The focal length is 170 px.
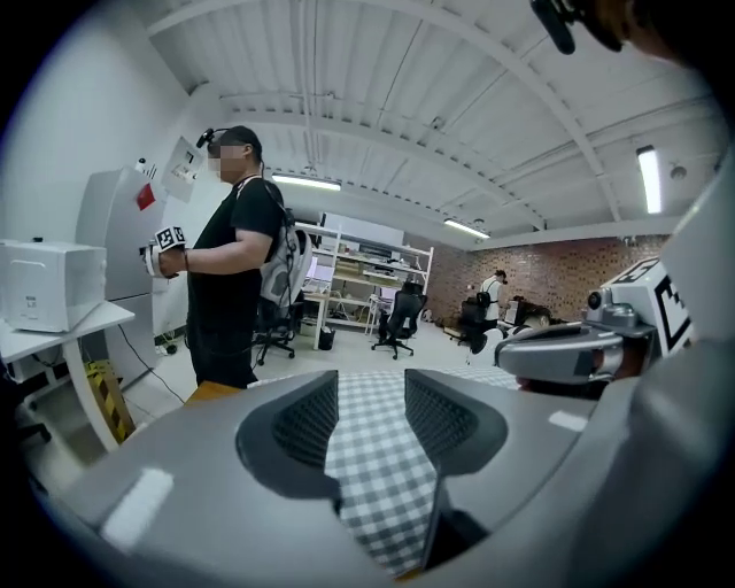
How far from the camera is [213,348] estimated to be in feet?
1.954

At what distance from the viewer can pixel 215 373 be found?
59.7 cm

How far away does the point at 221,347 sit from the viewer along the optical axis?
0.616 meters

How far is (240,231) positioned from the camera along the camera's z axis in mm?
575

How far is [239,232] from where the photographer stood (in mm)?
575
